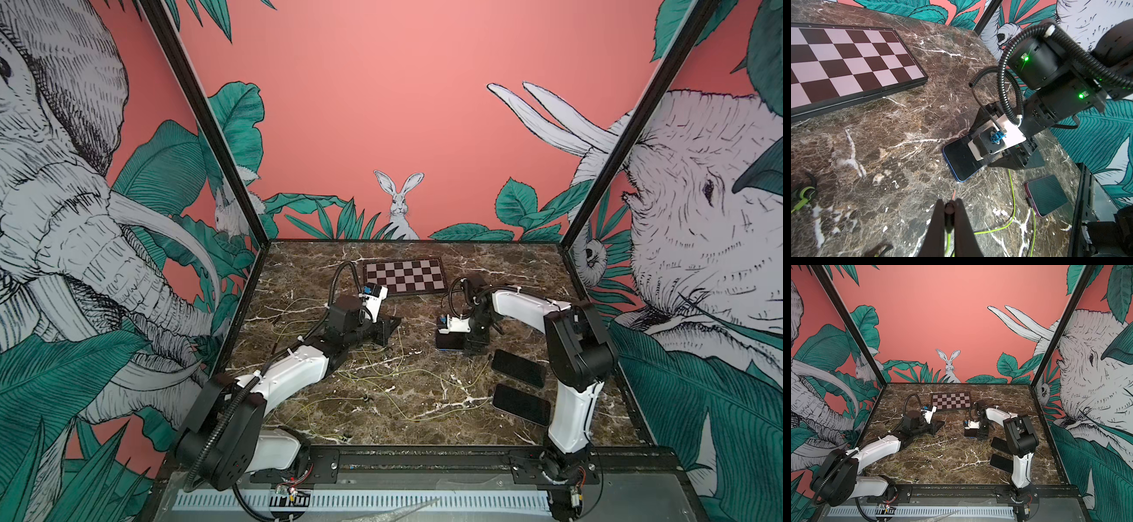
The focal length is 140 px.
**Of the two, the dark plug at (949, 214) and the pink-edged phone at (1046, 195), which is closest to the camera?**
The dark plug, by the look of it.

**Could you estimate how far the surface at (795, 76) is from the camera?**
About 0.165 m.

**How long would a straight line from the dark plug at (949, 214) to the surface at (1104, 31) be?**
The distance is about 0.704 m.

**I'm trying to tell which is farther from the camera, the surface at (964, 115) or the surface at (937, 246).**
The surface at (964, 115) is the farther one.

